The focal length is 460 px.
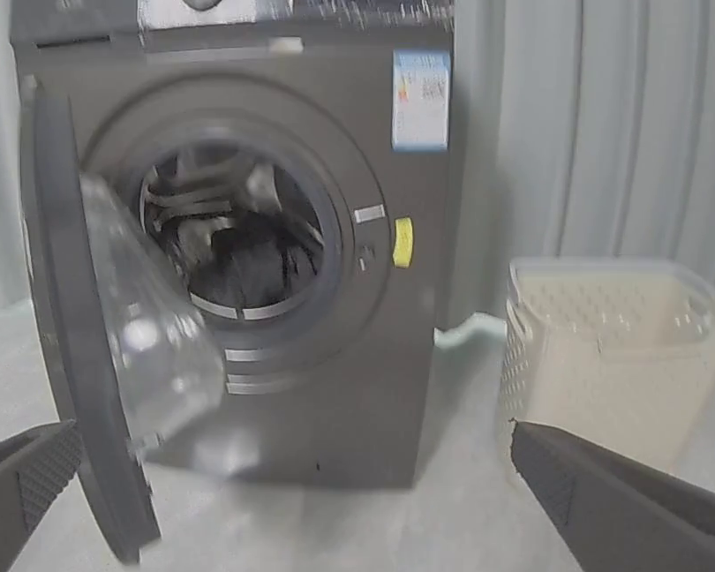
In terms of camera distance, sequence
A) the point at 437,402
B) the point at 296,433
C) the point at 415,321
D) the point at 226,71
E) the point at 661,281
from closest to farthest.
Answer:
1. the point at 226,71
2. the point at 415,321
3. the point at 296,433
4. the point at 661,281
5. the point at 437,402

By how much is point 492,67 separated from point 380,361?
2.437ft

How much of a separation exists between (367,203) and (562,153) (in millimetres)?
740

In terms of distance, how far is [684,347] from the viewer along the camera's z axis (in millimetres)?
654

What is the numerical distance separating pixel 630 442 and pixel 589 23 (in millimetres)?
898

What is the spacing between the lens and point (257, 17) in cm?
44.6

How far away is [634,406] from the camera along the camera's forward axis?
69.8cm

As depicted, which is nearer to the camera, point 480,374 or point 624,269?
point 624,269

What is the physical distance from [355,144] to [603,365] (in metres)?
0.489

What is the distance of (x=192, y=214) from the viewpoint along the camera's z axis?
863 millimetres

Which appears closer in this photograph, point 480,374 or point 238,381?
point 238,381

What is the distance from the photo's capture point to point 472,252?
45.90 inches

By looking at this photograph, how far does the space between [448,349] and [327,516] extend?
580mm

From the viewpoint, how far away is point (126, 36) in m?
0.453

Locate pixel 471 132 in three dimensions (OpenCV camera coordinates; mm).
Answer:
(274, -348, 1029)

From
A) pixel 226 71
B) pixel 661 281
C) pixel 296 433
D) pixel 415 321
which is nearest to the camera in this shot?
pixel 226 71

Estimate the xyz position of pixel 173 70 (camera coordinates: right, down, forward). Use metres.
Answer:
(-0.218, -0.255, 0.479)

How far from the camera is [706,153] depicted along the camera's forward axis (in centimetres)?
107.9

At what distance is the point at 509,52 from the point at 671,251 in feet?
2.377

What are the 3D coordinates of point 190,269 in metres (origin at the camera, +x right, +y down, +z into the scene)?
(-0.307, -0.025, 0.813)

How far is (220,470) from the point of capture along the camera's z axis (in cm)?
78.3

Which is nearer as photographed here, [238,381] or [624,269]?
[238,381]

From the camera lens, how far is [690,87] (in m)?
0.987
